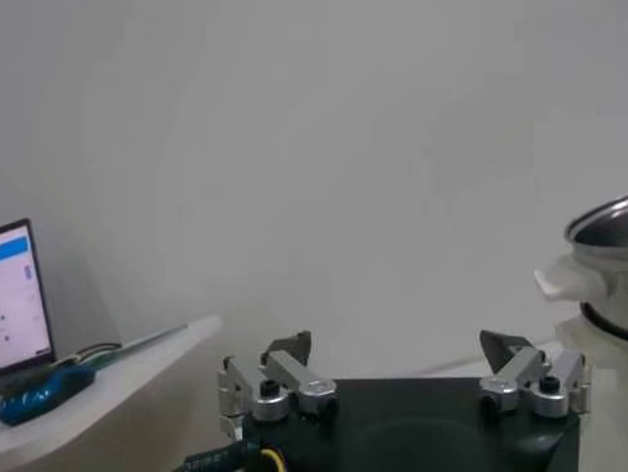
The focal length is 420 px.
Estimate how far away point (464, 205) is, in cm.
66.0
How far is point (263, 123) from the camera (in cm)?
67.8
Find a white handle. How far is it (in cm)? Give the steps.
Position in the image: (568, 281)
Edge pixels: (535, 278), (601, 278)
Apparent size = 601 - 535 = 66 px
Physical size ≈ 5.6 cm
Depth = focal length * physical size / apparent size = 420 * 5.6 / 66 = 35.6 cm
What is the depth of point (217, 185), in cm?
69.9
